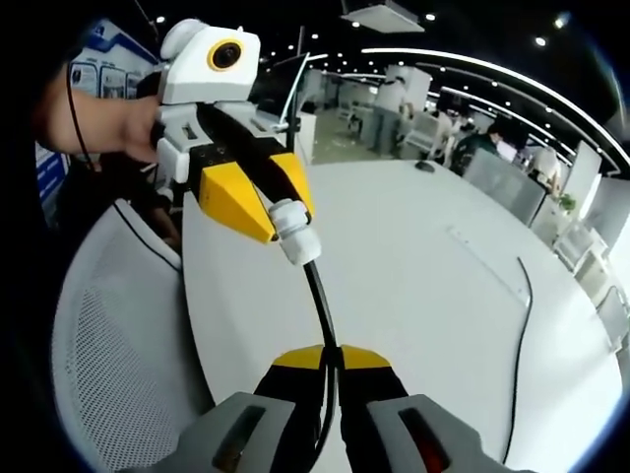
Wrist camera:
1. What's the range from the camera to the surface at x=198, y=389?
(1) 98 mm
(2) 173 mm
2
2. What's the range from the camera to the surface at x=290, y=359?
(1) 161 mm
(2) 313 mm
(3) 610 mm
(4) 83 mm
4
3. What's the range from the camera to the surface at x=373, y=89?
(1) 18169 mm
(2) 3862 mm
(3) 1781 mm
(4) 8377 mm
2
